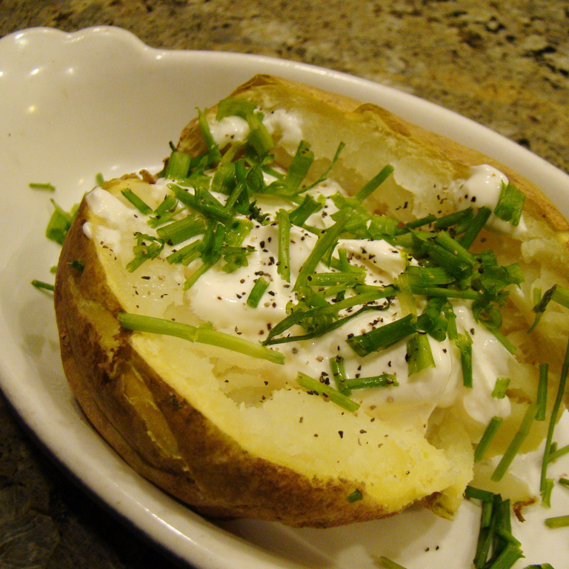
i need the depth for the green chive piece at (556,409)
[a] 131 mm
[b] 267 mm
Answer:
[a] 131 mm
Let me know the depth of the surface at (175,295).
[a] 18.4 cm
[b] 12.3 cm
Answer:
[b] 12.3 cm
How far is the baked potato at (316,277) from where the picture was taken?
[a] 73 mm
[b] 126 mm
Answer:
[b] 126 mm
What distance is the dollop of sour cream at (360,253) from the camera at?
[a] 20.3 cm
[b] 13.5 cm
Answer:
[b] 13.5 cm
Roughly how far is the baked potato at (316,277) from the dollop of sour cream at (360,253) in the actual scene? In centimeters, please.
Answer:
1.4 cm
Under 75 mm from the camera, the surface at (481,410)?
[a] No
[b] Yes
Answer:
[a] No
